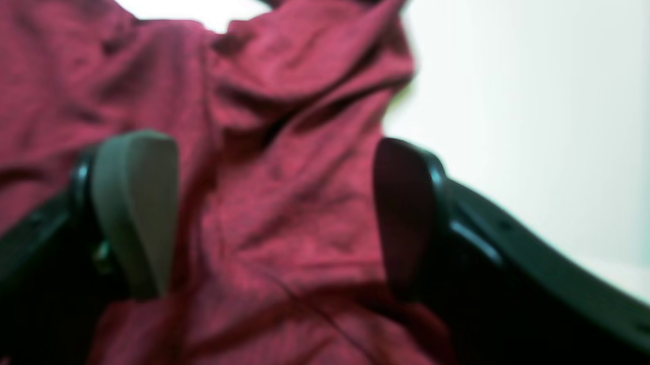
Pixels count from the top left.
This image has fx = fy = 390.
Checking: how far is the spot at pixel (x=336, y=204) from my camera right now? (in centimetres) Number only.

15.6

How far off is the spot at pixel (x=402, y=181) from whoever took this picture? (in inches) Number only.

3.7

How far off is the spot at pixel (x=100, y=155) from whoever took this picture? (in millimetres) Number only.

73

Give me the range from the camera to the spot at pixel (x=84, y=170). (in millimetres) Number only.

71

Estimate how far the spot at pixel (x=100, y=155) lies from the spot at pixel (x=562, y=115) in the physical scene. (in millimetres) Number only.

245

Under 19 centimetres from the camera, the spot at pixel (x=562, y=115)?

Nope.

